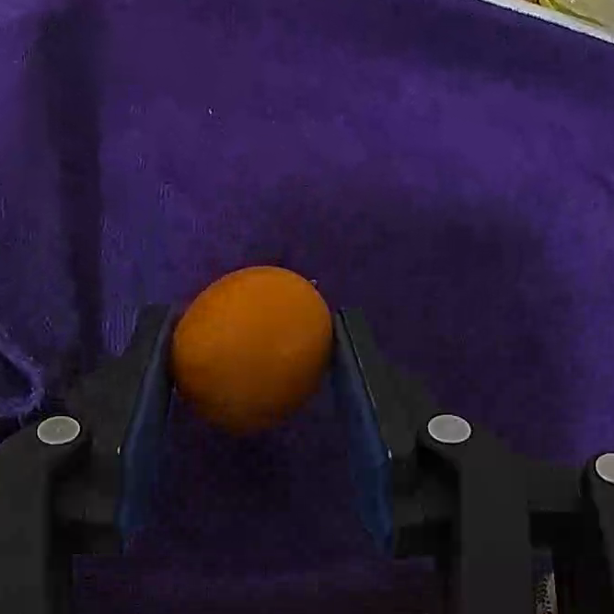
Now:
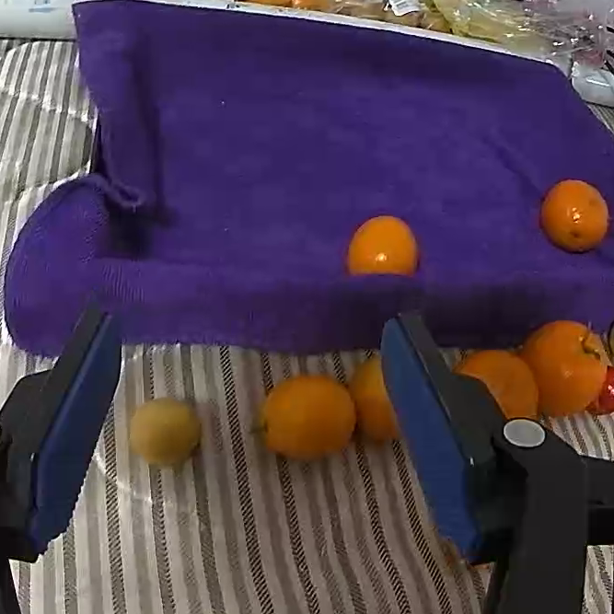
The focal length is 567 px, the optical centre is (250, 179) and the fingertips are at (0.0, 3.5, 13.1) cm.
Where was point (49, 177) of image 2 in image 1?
out of view
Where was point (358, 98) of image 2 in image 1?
[420, 108]
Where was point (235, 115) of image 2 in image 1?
[228, 136]
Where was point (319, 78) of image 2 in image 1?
[363, 71]
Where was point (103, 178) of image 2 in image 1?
out of view
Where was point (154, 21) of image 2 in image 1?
out of view
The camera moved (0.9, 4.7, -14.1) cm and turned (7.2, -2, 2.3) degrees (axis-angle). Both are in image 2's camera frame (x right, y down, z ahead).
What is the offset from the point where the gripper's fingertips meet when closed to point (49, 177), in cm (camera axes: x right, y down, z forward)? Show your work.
In image 1: out of view, so can't triangulate
Depth by eye ≈ 27.7 cm
Right of the camera ≈ -10.3 cm
Down from the camera ≈ -0.1 cm
Offset = (right, down, depth) - fingertips = (-10.3, -0.1, 27.7) - (0.0, 3.5, 13.1) = (-10.3, -3.6, 14.6) cm
Would the fingertips close on that exact spot? no
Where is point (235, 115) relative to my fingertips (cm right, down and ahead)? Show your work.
In image 1: (228, 136)
Lens distortion: small
Corrected for the turn = (228, 136) rotated by (-7.2, 2, -2.3) degrees = (248, 208)
Disparity in y = 208 - 115 = 93 px
Pixels from centre = 208 - 179 = 29 px
Depth = (focal length * move down - pixels from centre * move ahead) / disparity = (567 * 4.7 - 29 * (-14.1)) / 93 = (2664.9 - (-408.9)) / 93 = 3073.8 / 93 = 33.1 cm
Right of the camera = (x - centre x) * depth / focal length = (235 - 250) * 33.1 / 567 = -0.9 cm
Down from the camera = (y - centre y) * depth / focal length = (115 - 179) * 33.1 / 567 = -3.7 cm
Offset = (right, down, depth) - fingertips = (-0.9, -3.7, 33.1) - (0.0, 3.5, 13.1) = (-0.9, -7.2, 20.0) cm
Would the fingertips close on that exact spot? no
